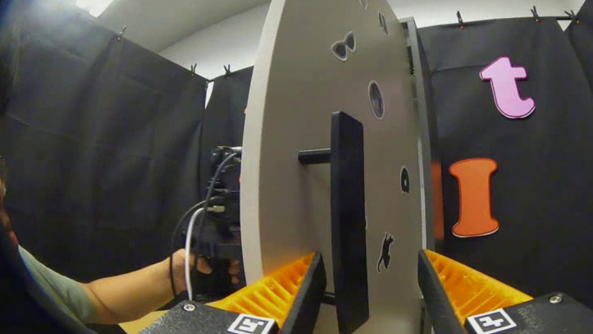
<question>Which is closer to the camera if you compare the spot at (x=576, y=28) and the spot at (x=206, y=258)?</question>
<answer>spot at (x=206, y=258)</answer>
<question>The spot at (x=577, y=130) and the spot at (x=560, y=189): distance (cm)? Roughly is fine. Just the number.</question>
<answer>25</answer>
<question>At what distance from the camera does the spot at (x=564, y=152) appear (cm)? Roughly is fine. Just the number.</question>
<answer>53</answer>
